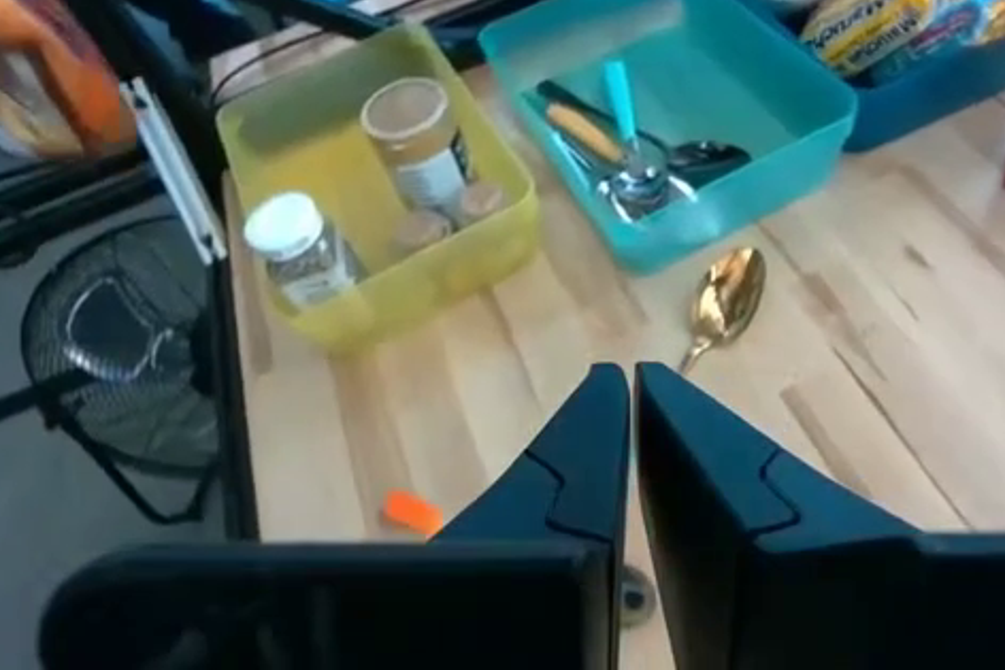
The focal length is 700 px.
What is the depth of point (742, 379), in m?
0.42
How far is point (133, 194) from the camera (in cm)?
61.7
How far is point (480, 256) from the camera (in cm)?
46.3
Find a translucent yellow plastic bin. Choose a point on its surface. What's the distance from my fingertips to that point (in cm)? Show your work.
Where the fingertips would meet: pixel (640, 402), depth ≈ 10.9 cm
Translucent yellow plastic bin: pixel (456, 243), depth ≈ 44.2 cm
Ahead = object depth − fingertip depth = 44.2 − 10.9 = 33.3 cm
Right of the fingertips ≈ -8.4 cm
Down from the fingertips ≈ -4.4 cm
Distance = √(ahead² + right² + down²) = √(33.3² + (-8.4)² + (-4.4)²) = 34.6 cm
